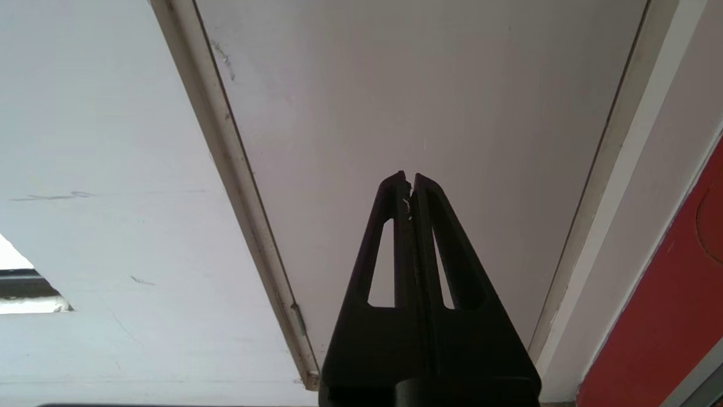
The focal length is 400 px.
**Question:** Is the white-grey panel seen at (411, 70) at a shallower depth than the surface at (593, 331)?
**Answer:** Yes.

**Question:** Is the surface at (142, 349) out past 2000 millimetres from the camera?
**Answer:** No.

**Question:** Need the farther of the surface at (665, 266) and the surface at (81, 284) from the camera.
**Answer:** surface at (81, 284)

